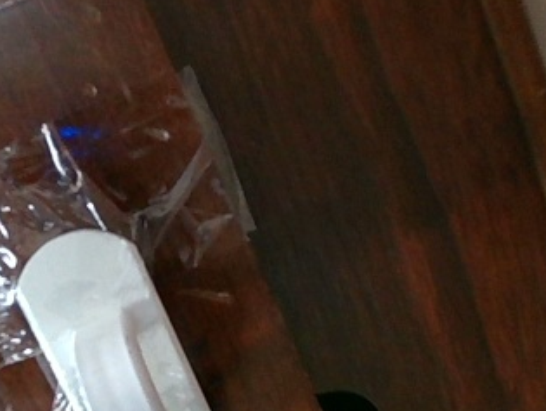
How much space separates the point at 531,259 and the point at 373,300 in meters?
0.062

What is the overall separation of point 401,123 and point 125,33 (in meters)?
0.106

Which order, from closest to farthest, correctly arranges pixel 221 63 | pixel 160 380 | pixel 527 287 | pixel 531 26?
pixel 160 380 → pixel 221 63 → pixel 531 26 → pixel 527 287

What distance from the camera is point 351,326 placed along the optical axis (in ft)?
0.776

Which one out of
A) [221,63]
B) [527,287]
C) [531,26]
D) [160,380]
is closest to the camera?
[160,380]

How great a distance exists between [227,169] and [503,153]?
0.326 feet

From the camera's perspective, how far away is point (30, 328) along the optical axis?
162mm

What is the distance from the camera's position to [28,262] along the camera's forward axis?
0.153 meters

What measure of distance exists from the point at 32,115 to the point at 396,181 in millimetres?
125

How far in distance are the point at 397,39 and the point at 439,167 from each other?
4.6 centimetres

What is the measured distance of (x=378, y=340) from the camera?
240 mm

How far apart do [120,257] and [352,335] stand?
10.7 centimetres

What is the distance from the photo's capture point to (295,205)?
8.78 inches

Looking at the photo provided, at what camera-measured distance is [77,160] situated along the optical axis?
0.159 meters

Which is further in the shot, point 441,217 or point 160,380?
point 441,217

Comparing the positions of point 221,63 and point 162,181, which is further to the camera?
point 221,63

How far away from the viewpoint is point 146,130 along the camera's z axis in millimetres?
162

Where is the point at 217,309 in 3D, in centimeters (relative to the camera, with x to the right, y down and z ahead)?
(-1.5, 2.7, 17.6)

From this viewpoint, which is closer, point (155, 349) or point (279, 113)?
point (155, 349)

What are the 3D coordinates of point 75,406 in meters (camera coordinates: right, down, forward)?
(-0.046, 0.047, 0.152)

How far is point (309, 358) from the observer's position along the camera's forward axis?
0.234m

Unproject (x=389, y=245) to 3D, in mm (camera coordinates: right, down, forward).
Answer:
(39, 14, 235)

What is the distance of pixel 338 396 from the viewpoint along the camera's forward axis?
0.785 feet
